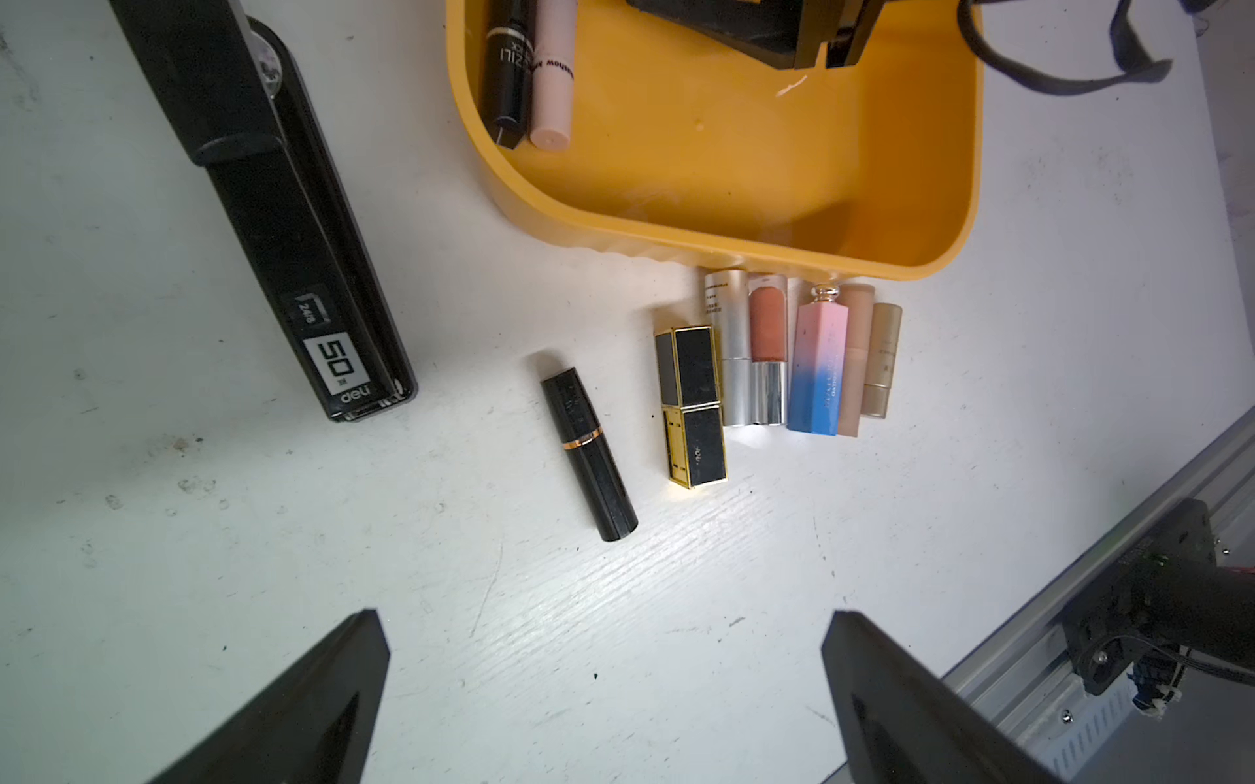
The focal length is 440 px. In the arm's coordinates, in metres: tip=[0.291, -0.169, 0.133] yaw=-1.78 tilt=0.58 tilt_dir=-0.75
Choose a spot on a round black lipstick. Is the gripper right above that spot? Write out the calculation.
Round black lipstick: pixel (587, 453)
Spot straight below the gripper: (536, 504)
Offset right in the image ≈ 0.020 m
Offset up in the image ≈ 0.025 m
Image right, in the arm's axes = (cos(yaw), sin(yaw)) = (cos(-1.78), sin(-1.78)) = (-0.208, -0.978)
Image up, in the arm's axes = (-sin(yaw), cos(yaw)) = (0.978, -0.208)
Move = offset right × image right + offset up × image up = 0.020 × (-0.208, -0.978) + 0.025 × (0.978, -0.208) = (0.020, -0.025) m
Goal = tip + move = (0.291, -0.169) + (0.020, -0.025) = (0.311, -0.194) m
Distance to move = √(0.020² + (-0.025)²) = 0.032 m
Lined up (within 0.02 m)? 0.032 ≥ 0.02, so no
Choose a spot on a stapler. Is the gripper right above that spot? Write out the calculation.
Stapler: pixel (293, 238)
Spot straight below the gripper: (536, 504)
Offset right in the image ≈ -0.086 m
Offset up in the image ≈ 0.096 m
Image right, in the arm's axes = (cos(yaw), sin(yaw)) = (cos(-1.78), sin(-1.78)) = (-0.208, -0.978)
Image up, in the arm's axes = (-sin(yaw), cos(yaw)) = (0.978, -0.208)
Move = offset right × image right + offset up × image up = -0.086 × (-0.208, -0.978) + 0.096 × (0.978, -0.208) = (0.112, 0.064) m
Goal = tip + move = (0.291, -0.169) + (0.112, 0.064) = (0.403, -0.105) m
Distance to move = √(0.112² + 0.064²) = 0.129 m
Lined up (within 0.02 m)? 0.129 ≥ 0.02, so no
